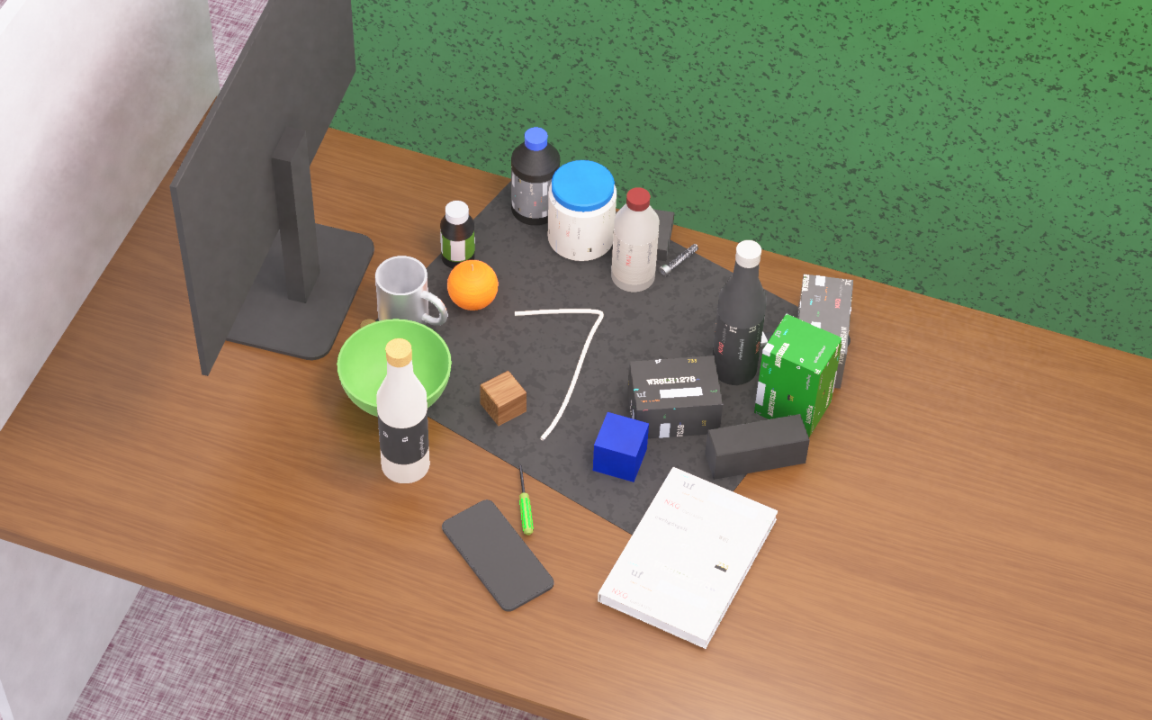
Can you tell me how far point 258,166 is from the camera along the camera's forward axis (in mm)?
2746

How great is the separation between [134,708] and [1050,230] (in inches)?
59.25

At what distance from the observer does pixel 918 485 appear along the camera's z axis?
2845mm

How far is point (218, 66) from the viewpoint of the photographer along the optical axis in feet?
13.807

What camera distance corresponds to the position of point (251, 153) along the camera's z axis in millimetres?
2708

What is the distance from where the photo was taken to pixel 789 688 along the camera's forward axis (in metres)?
2.662

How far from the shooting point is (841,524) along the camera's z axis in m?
2.806

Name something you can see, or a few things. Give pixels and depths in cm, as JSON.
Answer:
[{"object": "jar", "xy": [581, 211], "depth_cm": 297.7}]

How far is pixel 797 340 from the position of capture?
281.3 centimetres

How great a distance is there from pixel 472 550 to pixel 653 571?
22.0cm

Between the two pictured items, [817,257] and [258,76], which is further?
[817,257]

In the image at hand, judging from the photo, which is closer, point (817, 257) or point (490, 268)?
point (490, 268)

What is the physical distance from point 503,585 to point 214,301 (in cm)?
48.1

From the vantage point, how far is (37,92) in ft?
8.844

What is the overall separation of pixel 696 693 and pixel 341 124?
1317mm

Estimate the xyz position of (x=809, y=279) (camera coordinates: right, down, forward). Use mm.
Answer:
(302, -104, 2951)

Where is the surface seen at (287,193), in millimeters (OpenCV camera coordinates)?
(-357, -205, 2826)
